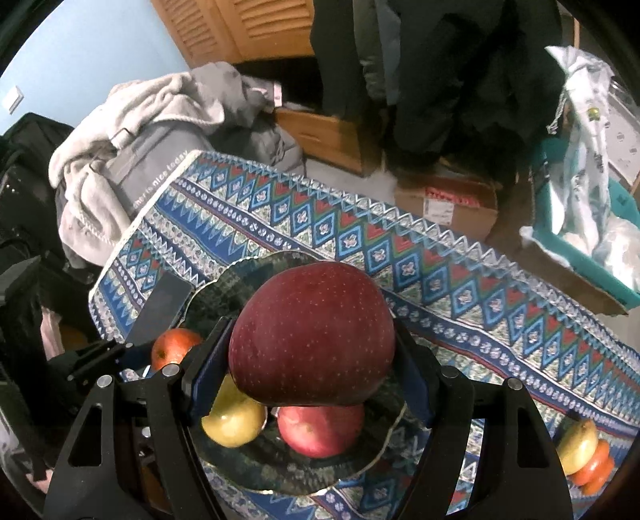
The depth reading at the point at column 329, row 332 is 3.0 inches.
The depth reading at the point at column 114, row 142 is 12.3 inches.
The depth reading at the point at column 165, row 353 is 5.5 inches.
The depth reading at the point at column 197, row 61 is 26.1 inches.
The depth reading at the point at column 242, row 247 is 12.6 inches.
